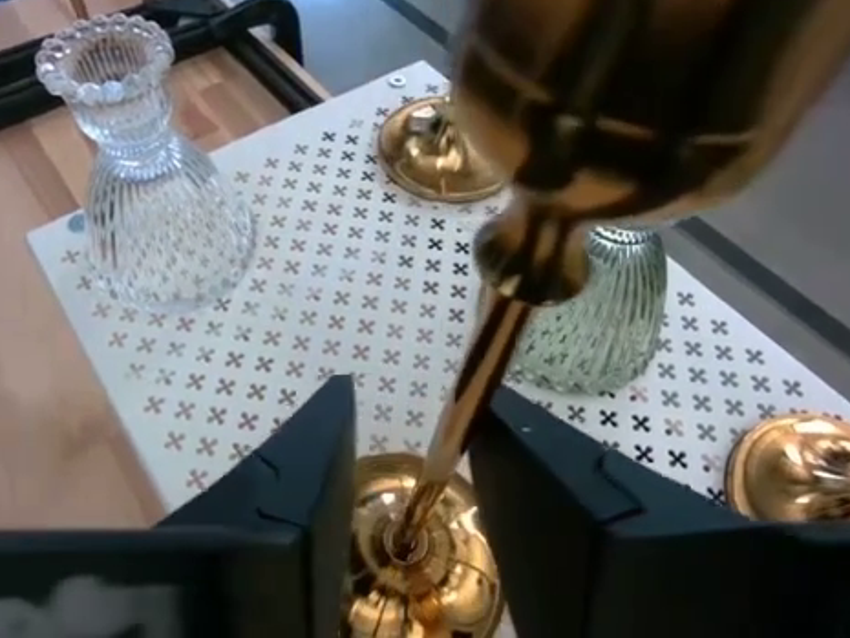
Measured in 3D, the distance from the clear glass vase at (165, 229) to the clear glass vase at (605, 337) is 16.1 centimeters.
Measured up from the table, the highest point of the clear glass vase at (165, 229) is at 22.3 centimeters.
